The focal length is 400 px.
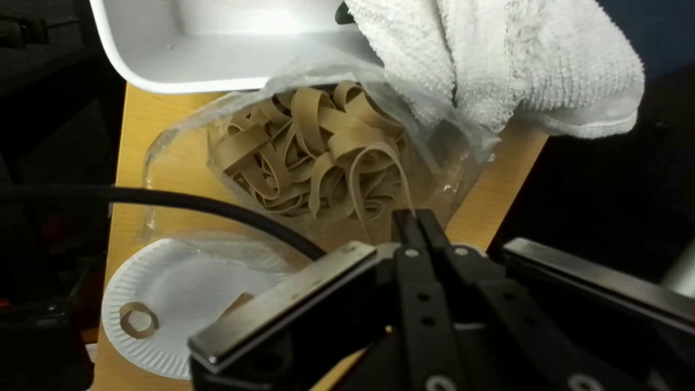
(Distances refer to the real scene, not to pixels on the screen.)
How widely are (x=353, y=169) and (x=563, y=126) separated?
0.183 m

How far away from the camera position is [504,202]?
51.4cm

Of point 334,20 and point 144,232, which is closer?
point 334,20

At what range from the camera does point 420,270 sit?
119 mm

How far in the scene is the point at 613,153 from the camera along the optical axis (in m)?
1.427

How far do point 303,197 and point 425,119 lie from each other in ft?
0.314

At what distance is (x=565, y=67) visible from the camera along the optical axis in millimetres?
246

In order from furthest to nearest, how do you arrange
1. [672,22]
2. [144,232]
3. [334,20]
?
[144,232]
[334,20]
[672,22]

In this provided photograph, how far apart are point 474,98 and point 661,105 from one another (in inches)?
59.47

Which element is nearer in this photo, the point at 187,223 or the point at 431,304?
the point at 431,304

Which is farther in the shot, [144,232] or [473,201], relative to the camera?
[473,201]

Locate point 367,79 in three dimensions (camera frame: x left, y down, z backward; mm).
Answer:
(-12, -69, -235)

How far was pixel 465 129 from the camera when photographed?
0.885 ft

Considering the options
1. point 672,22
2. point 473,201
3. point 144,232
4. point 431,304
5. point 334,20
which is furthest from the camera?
point 473,201

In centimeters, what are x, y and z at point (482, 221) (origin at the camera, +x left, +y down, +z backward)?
(-17.8, 3.4, -52.2)

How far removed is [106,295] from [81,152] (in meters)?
0.822

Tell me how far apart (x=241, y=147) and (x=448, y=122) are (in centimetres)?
13.9

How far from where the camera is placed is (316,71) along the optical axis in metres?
0.236

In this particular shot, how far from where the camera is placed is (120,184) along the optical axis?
394 mm

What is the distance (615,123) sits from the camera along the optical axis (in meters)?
0.286

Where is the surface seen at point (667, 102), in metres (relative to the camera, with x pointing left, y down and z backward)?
(-1.089, -0.316, -1.356)

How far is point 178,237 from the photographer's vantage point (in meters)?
0.427

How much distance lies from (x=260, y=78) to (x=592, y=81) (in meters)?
0.207
